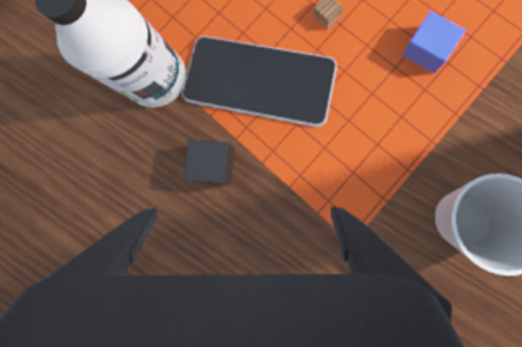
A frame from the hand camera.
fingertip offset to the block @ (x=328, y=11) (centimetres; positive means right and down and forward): (+7, -8, +29)
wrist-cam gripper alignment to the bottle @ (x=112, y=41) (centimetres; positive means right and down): (-11, -5)
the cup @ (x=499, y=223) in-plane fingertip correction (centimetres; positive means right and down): (+22, +11)
